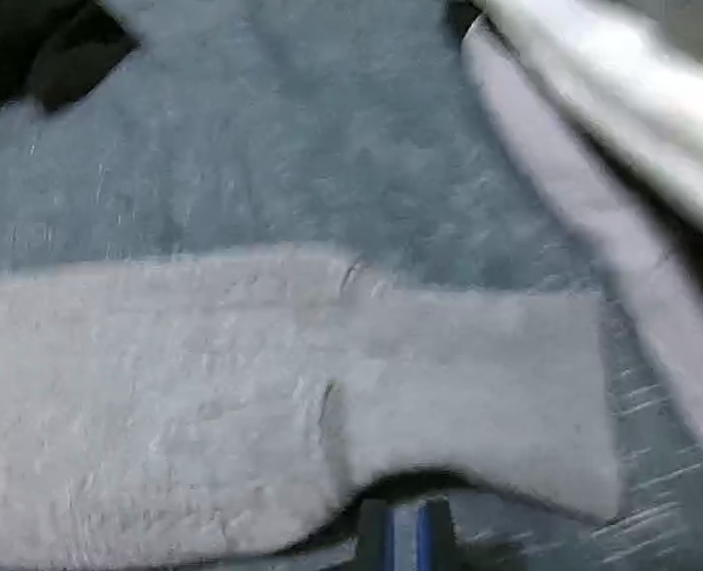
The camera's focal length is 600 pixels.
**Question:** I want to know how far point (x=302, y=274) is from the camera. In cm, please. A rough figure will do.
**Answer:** 22

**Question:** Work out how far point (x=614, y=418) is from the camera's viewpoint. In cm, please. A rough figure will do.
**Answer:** 17

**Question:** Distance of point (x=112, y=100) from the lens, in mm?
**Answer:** 388

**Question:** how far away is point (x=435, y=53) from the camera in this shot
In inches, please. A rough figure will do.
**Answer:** 13

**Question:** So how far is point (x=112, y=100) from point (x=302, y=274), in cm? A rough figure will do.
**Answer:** 26

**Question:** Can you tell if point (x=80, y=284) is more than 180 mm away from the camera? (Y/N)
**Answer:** Y

